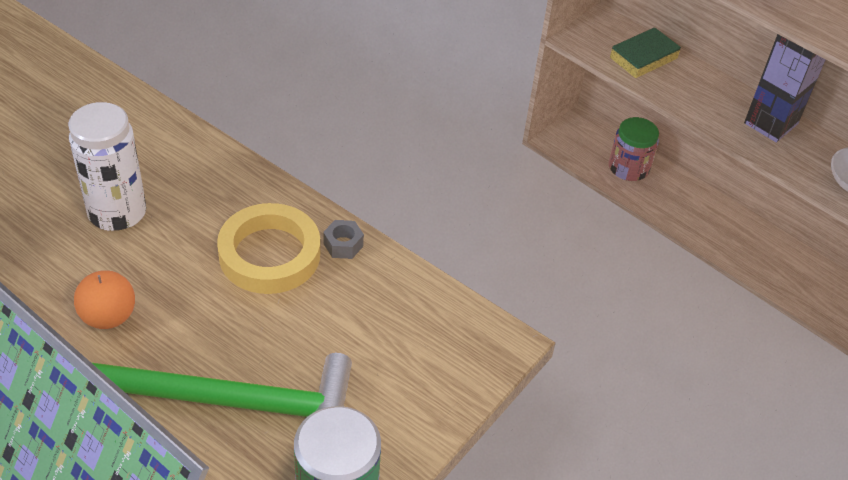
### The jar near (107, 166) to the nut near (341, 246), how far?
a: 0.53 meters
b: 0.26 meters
b

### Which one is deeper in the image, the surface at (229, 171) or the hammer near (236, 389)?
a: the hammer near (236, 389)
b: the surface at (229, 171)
b

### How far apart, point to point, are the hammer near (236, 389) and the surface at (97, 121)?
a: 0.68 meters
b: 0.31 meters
b

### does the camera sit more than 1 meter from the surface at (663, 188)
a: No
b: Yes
b

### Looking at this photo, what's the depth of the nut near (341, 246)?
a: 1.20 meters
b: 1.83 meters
a

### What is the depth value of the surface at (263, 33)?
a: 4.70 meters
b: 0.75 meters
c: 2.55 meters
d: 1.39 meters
c

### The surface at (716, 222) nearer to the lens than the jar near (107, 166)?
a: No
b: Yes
a

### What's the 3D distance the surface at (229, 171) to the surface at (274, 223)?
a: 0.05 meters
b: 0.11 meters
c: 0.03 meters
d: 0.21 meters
b

